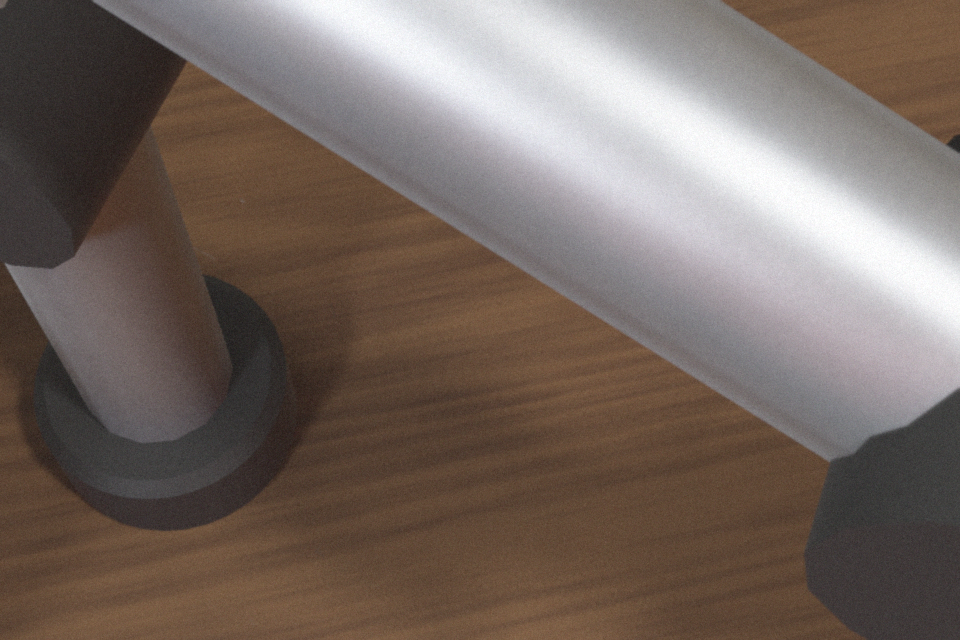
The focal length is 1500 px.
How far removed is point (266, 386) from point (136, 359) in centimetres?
6.1

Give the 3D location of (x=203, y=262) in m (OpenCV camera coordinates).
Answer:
(-0.091, -0.019, 0.493)

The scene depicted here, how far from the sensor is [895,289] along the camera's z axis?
17.7 centimetres

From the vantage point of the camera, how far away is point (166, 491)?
1.383 ft

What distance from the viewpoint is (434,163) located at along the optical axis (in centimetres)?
18.3

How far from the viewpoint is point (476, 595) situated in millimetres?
441

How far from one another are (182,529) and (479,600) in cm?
9.1

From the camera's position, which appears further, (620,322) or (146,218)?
(146,218)

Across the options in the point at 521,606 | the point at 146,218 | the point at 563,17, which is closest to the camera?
the point at 563,17

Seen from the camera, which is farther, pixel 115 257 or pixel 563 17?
pixel 115 257

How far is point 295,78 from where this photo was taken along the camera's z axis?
18.3 centimetres

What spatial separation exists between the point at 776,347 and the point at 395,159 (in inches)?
2.05

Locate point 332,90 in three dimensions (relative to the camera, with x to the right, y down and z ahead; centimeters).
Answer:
(-1.8, -2.8, 18.1)

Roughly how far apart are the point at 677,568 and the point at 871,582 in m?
0.26

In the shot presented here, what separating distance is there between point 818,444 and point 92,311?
0.21 metres

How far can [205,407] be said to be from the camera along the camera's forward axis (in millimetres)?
422

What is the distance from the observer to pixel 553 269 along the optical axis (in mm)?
189

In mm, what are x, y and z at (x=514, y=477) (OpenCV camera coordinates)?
(11, 48, 458)

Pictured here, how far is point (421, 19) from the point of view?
0.17 meters

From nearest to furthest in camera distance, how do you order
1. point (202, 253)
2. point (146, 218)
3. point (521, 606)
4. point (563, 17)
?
point (563, 17)
point (146, 218)
point (521, 606)
point (202, 253)

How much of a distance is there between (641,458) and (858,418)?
0.910ft

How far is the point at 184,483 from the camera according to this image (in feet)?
1.38
